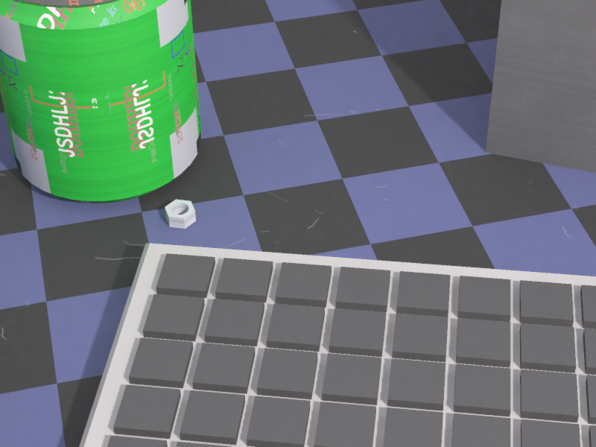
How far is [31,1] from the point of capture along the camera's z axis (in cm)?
39.7

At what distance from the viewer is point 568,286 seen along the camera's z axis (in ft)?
1.29

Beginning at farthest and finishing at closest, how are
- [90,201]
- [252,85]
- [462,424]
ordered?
[252,85]
[90,201]
[462,424]

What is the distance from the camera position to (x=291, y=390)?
0.36 m

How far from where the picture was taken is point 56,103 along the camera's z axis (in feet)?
1.37

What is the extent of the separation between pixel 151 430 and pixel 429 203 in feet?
0.48

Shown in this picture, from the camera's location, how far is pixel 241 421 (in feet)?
1.17

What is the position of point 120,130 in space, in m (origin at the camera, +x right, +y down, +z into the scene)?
(-0.061, -0.032, 0.427)

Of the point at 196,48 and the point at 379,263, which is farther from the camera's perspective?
the point at 196,48

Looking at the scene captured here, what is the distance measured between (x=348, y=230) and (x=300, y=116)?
0.07 metres

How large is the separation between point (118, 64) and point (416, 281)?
12.0 cm

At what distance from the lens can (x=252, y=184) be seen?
0.46m

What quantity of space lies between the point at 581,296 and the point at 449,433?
70 mm

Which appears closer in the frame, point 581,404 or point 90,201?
point 581,404

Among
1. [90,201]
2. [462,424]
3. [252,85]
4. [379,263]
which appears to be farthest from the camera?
[252,85]

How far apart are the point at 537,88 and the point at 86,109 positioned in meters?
0.16

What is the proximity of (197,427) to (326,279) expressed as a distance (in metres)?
0.07

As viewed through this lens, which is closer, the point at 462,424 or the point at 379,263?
the point at 462,424

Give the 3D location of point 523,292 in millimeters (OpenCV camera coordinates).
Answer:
(70, 22, 391)

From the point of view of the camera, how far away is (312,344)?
1.233 feet

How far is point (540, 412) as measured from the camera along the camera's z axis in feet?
1.16

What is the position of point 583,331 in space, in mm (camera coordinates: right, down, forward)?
(87, 33, 380)

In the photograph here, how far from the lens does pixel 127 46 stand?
1.337 feet
